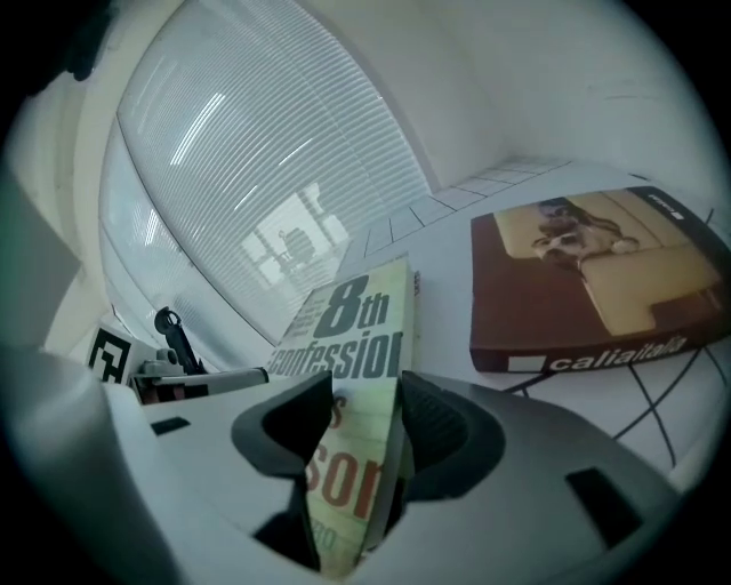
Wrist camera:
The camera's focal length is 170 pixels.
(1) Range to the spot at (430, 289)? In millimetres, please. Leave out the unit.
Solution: 179
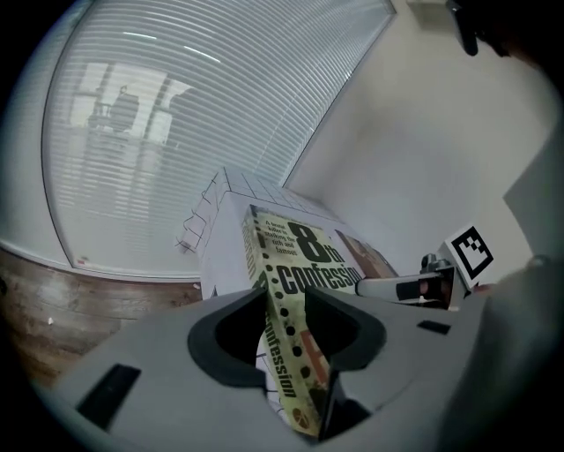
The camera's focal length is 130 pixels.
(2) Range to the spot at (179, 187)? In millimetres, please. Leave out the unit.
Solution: 406
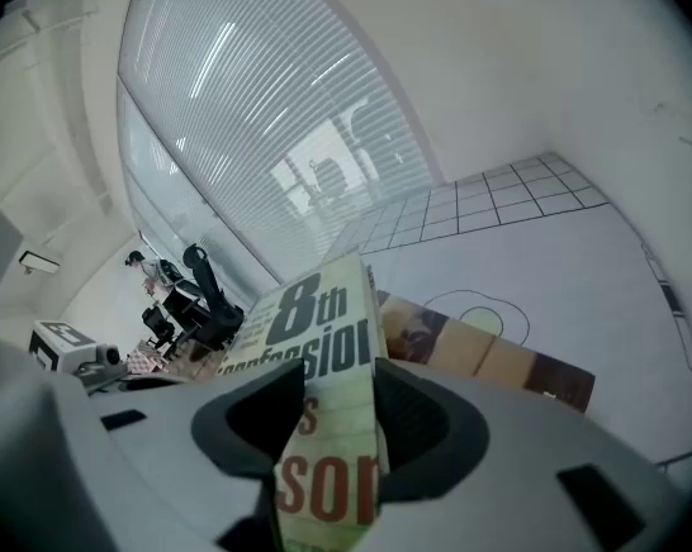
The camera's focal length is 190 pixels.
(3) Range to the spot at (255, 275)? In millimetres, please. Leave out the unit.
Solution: 1336
